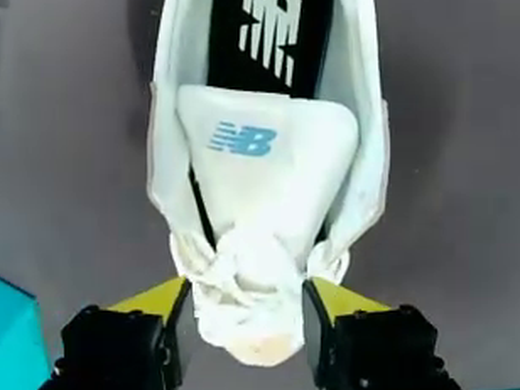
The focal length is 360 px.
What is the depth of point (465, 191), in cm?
22.3
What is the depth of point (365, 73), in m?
0.13
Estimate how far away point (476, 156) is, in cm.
21.5
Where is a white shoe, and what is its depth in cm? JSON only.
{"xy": [270, 119], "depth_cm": 12.8}
